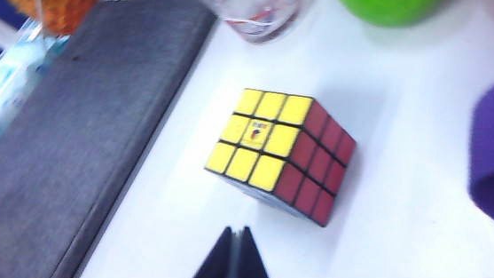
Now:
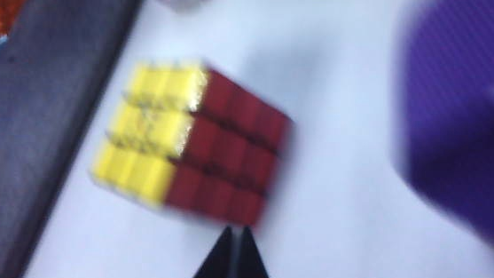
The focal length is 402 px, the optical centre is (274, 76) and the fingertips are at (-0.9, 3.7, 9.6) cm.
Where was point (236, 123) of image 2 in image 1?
[325, 141]
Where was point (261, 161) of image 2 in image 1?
[337, 171]
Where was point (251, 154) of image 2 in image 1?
[332, 165]
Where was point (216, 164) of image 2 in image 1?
[311, 170]
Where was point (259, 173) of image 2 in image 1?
[335, 180]
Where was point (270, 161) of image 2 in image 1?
[342, 172]
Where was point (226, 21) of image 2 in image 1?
[299, 58]
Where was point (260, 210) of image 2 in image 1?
[331, 207]
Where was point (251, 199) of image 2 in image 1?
[328, 199]
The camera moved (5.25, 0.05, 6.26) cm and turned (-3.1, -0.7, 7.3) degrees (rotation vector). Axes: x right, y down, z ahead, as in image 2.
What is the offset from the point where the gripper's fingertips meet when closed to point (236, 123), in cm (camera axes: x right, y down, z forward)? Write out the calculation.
In image 1: (325, 141)
Lens distortion: small
Without the rotation = (325, 141) rotated by (3.1, 0.7, -7.3) degrees = (336, 112)
Parallax in x = 336 - 236 = 100 px
Pixels from centre = 336 - 274 = 62 px
Depth = (focal length × move right - pixels from centre × move ahead) / parallax = (402 × 5.25 - 62 × 6.26) / 100 = (2110.5 - 388.12) / 100 = 1722.38 / 100 = 17.2 cm
Right of the camera = (x - centre x) × depth / focal length = (236 - 274) × 17.2 / 402 = -1.6 cm
Down from the camera = (y - centre y) × depth / focal length = (123 - 76) × 17.2 / 402 = 2.0 cm
Offset = (right, down, depth) - fingertips = (-1.6, 2.0, 17.2) - (-0.9, 3.7, 9.6) = (-0.7, -1.7, 7.6) cm
Between the fingers? no
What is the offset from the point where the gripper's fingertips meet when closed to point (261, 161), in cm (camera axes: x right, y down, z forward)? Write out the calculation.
In image 1: (337, 171)
Lens distortion: small
Without the rotation = (337, 171) rotated by (3.1, 0.7, -7.3) degrees = (351, 140)
Parallax in x = 351 - 261 = 90 px
Pixels from centre = 351 - 274 = 77 px
Depth = (focal length × move right - pixels from centre × move ahead) / parallax = (402 × 5.25 - 77 × 6.26) / 90 = (2110.5 - 482.02) / 90 = 1628.48 / 90 = 18.1 cm
Right of the camera = (x - centre x) × depth / focal length = (261 - 274) × 18.1 / 402 = -0.6 cm
Down from the camera = (y - centre y) × depth / focal length = (161 - 76) × 18.1 / 402 = 3.8 cm
Offset = (right, down, depth) - fingertips = (-0.6, 3.8, 18.1) - (-0.9, 3.7, 9.6) = (0.3, 0.1, 8.5) cm
Between the fingers? no
